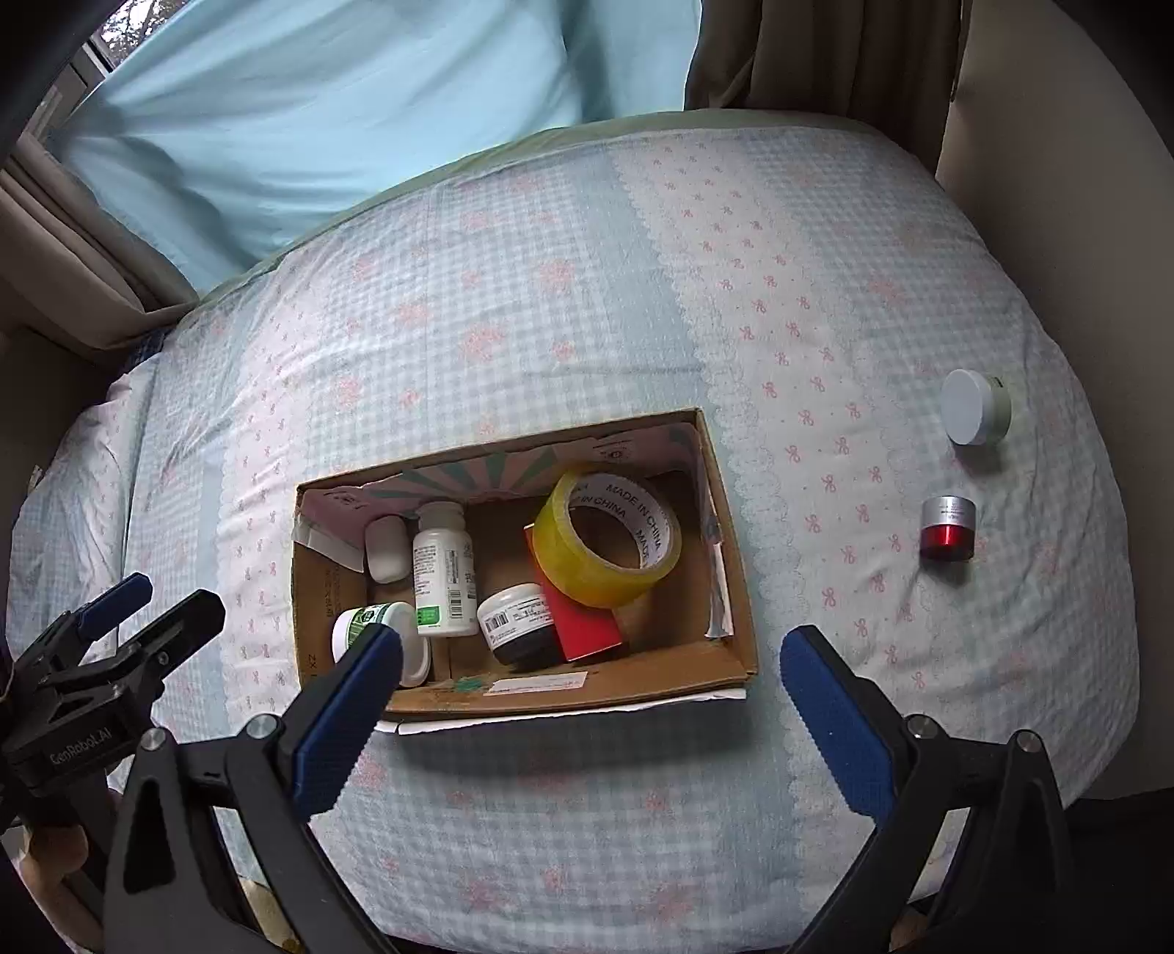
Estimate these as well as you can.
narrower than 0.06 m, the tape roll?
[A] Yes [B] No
[B]
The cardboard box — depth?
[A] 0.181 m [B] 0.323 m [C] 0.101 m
[B]
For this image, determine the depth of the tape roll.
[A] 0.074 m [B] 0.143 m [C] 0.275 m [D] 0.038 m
[C]
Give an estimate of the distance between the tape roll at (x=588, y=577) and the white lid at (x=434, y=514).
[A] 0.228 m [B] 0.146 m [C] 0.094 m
[B]
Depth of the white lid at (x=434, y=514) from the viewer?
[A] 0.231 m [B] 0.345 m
[B]
